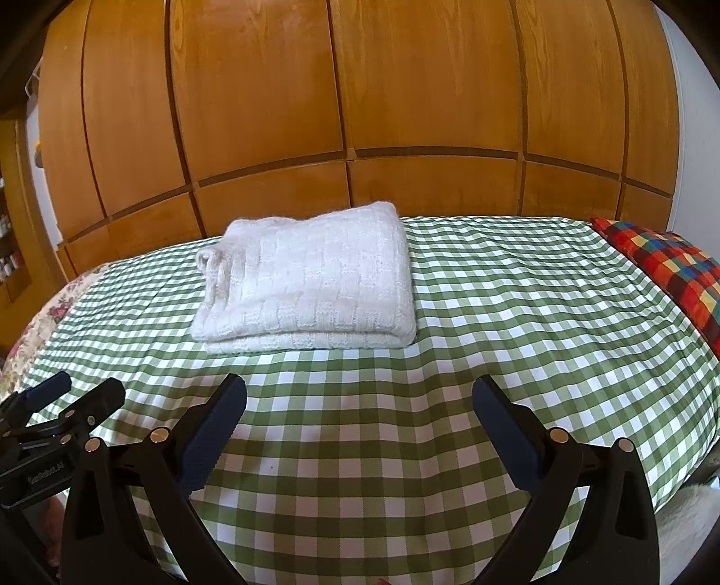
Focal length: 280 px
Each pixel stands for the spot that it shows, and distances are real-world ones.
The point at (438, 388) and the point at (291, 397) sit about 12.2 cm from each other.
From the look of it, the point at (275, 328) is 24.5 cm from the camera.
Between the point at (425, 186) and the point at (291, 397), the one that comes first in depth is the point at (291, 397).
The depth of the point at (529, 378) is 20.3 cm.
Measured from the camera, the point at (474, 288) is 31.8 cm away.
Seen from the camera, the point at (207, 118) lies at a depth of 43.9 cm.
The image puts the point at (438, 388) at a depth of 21.4 cm.
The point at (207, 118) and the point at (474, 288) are 61.5 cm apart.
